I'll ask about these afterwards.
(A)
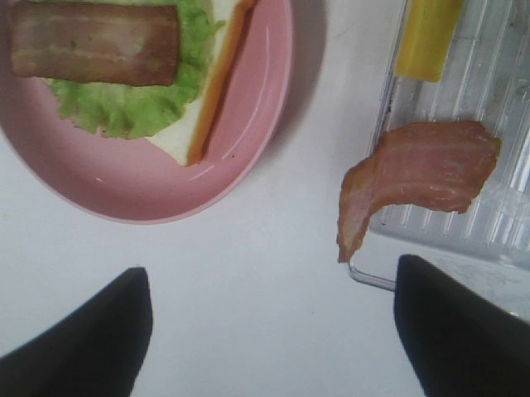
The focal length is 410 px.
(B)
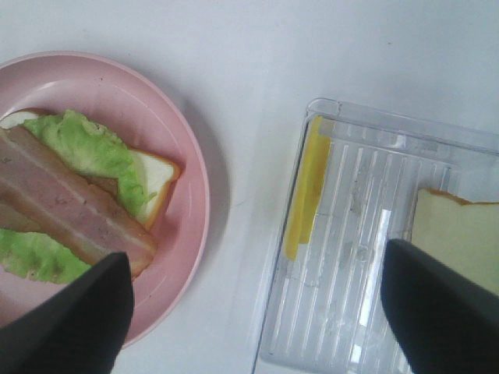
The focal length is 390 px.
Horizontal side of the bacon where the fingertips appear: right
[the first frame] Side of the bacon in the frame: left.
